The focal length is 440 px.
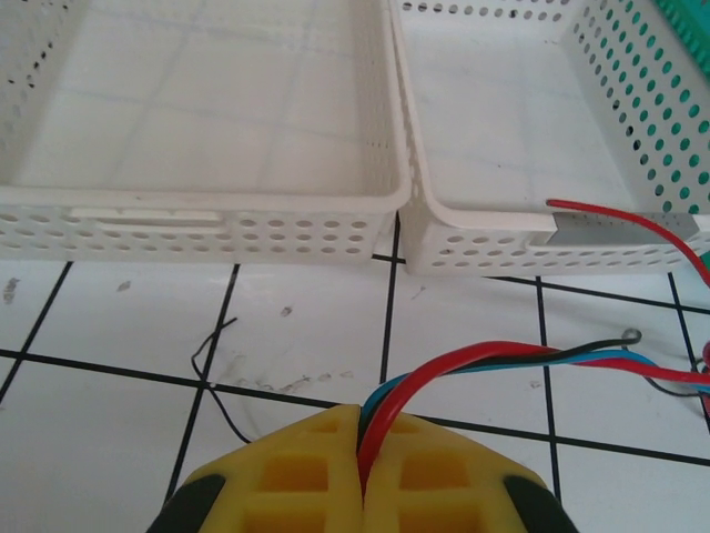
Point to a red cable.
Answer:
(632, 218)

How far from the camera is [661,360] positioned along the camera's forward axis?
0.278m

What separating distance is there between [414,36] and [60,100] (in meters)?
0.301

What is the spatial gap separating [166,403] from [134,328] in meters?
0.049

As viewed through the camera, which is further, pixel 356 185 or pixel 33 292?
pixel 356 185

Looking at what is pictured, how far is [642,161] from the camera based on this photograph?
0.339 metres

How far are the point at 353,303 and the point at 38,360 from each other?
0.586 feet

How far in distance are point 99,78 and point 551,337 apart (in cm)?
38.4

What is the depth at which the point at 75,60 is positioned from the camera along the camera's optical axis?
13.68 inches

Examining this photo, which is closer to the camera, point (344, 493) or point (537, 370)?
point (344, 493)

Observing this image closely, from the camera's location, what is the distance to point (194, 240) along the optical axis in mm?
245

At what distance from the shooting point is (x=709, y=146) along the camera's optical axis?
0.281 metres

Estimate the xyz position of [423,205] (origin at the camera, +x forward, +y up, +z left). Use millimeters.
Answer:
(229, 33, -37)

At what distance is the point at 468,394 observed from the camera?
25.4 centimetres

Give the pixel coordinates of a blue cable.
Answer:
(497, 366)

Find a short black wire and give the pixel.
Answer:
(193, 360)

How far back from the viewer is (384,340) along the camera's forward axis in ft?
0.868

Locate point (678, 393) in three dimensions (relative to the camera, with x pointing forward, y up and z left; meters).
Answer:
(0.268, -0.077, -0.201)

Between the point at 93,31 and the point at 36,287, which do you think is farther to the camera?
the point at 93,31

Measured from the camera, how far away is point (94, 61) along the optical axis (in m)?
0.349
